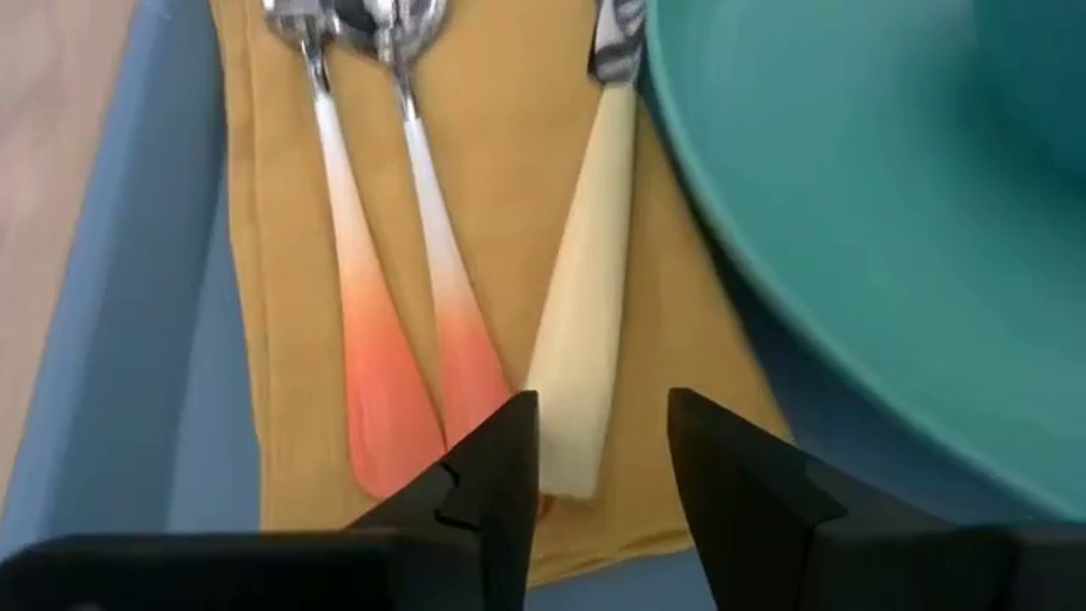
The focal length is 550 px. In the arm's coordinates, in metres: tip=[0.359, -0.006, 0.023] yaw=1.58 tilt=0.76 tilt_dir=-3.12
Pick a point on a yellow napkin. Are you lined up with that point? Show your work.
Yellow napkin: at (492, 202)
Spot straight below the gripper: (594, 421)
Gap right in the image ~ -0.024 m
Gap up in the image ~ 0.059 m
Image right, in the arm's axes = (cos(yaw), sin(yaw)) = (cos(1.58), sin(1.58)) = (-0.009, 1.000)
Image up, in the arm's axes = (-sin(yaw), cos(yaw)) = (-1.000, -0.009)
Move = gap right * image right + gap up * image up = -0.024 * (-0.009, 1.000) + 0.059 * (-1.000, -0.009) = (-0.059, -0.025) m
New position = tip + move = (0.359, -0.006) + (-0.059, -0.025) = (0.300, -0.031) m
Distance to move = sqrt((-0.059)**2 + (-0.025)**2) = 0.064 m
Lined up (within 0.02 m)? 0.064 >= 0.02, so no
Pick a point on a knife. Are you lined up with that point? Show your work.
Knife: at (577, 367)
Spot straight below the gripper: (594, 421)
Gap right in the image ~ -0.003 m
Gap up in the image ~ 0.012 m
Image right, in the arm's axes = (cos(yaw), sin(yaw)) = (cos(1.58), sin(1.58)) = (-0.009, 1.000)
Image up, in the arm's axes = (-sin(yaw), cos(yaw)) = (-1.000, -0.009)
Move = gap right * image right + gap up * image up = -0.003 * (-0.009, 1.000) + 0.012 * (-1.000, -0.009) = (-0.012, -0.003) m
New position = tip + move = (0.359, -0.006) + (-0.012, -0.003) = (0.347, -0.009) m
Distance to move = sqrt((-0.012)**2 + (-0.003)**2) = 0.012 m
Lined up (within 0.02 m)? 0.012 < 0.02, so yes
